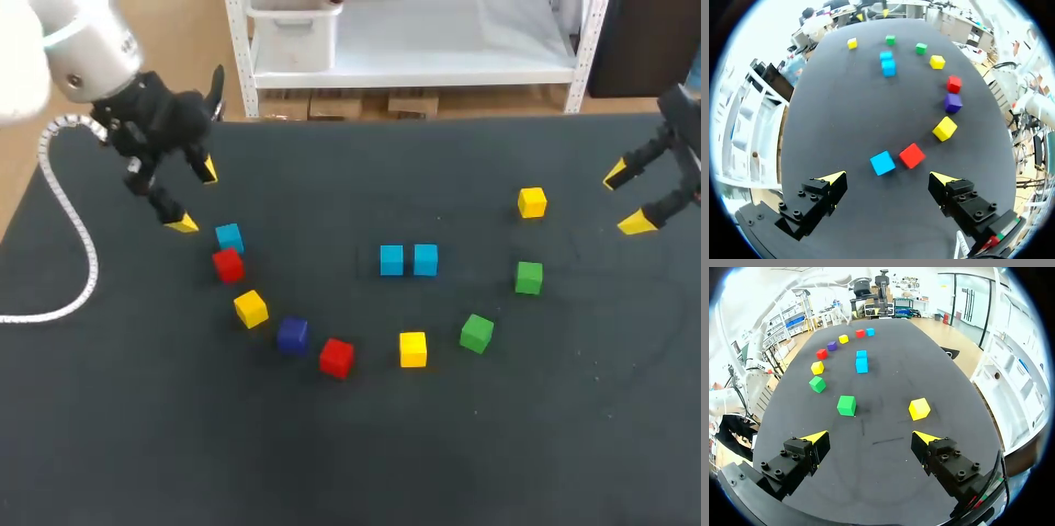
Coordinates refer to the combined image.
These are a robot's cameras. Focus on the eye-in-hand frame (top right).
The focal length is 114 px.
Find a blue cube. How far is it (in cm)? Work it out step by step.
Position in the image: (883, 163)
Edges: (878, 154), (887, 172)
Apparent size = sqrt((887 - 878)^2 + (172 - 154)^2) = 20 px
Physical size ≈ 3.1 cm
Distance = focal length * physical size / apparent size = 114 * 3.1 / 20 = 17.7 cm
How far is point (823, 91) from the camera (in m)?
0.27
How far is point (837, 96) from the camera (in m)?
0.26
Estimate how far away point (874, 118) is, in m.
0.23
